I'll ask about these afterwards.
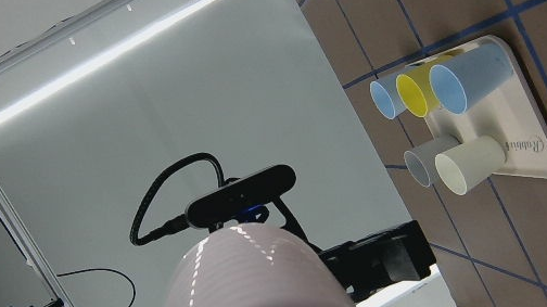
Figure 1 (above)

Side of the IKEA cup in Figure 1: right.
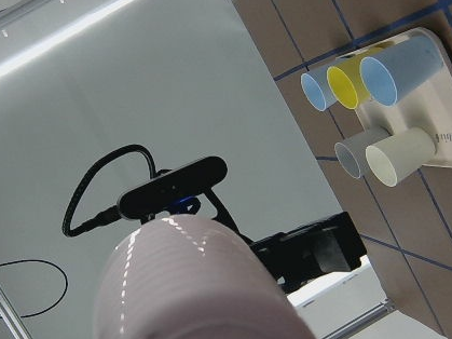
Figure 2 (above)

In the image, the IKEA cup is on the right.
